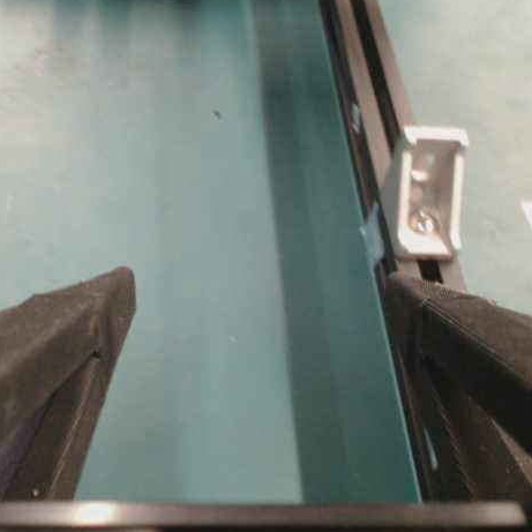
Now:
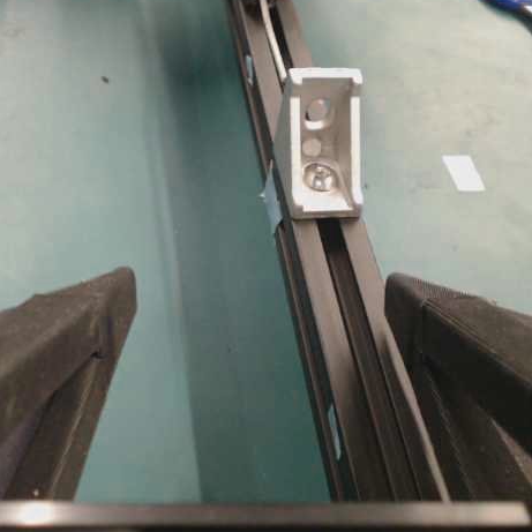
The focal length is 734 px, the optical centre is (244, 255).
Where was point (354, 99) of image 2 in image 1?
[459, 158]
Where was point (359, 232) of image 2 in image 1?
[455, 273]
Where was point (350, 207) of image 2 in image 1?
[448, 250]
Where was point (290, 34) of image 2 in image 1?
[392, 87]
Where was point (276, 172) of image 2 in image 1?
[381, 214]
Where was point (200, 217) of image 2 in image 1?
[303, 246]
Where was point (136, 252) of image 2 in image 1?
[247, 273]
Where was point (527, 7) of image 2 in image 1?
out of view
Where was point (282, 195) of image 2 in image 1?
[386, 235]
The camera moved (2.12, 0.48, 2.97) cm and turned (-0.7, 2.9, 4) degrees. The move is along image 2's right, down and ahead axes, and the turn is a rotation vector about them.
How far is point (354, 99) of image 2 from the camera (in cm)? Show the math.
In image 1: (459, 158)
Lens distortion: small
With the camera's turn undone = (459, 158) rotated by (0.7, -2.9, -4) degrees = (412, 137)
Shift in x = 412 - 354 = 58 px
Pixels from centre = 412 - 244 = 168 px
Depth = (focal length * move right - pixels from centre * move ahead) / shift = (734 * 2.12 - 168 * 2.97) / 58 = (1556.08 - 498.96) / 58 = 1057.12 / 58 = 18.2 cm
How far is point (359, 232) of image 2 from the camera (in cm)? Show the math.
In image 1: (455, 273)
Lens distortion: small
With the camera's turn undone = (455, 273) rotated by (0.7, -2.9, -4) degrees = (416, 251)
Shift in x = 416 - 359 = 57 px
Pixels from centre = 416 - 244 = 172 px
Depth = (focal length * move right - pixels from centre * move ahead) / shift = (734 * 2.12 - 172 * 2.97) / 57 = (1556.08 - 510.84) / 57 = 1045.24 / 57 = 18.3 cm
